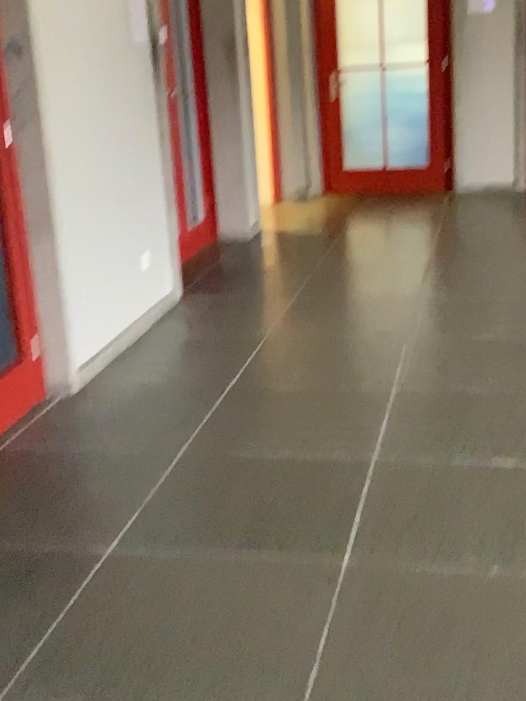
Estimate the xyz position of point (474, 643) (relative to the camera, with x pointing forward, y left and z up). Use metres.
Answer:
(2.39, -0.50, -0.69)

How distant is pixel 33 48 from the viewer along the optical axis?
378cm

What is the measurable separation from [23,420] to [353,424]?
1295 millimetres

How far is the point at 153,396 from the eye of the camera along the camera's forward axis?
164 inches

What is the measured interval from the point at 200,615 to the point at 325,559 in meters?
0.40

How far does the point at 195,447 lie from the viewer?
3598 millimetres

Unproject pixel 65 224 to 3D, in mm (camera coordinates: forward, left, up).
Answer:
(4176, 835, 532)

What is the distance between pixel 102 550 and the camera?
293 centimetres

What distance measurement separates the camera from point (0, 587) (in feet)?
9.09

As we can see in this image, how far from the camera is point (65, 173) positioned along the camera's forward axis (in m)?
4.17

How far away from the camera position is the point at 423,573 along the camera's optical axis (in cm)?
269

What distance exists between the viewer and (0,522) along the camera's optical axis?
10.3 ft

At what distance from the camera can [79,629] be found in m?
2.56

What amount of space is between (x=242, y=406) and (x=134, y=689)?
1.74 m

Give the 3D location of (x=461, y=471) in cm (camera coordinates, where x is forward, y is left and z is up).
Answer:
(328, -65, -40)
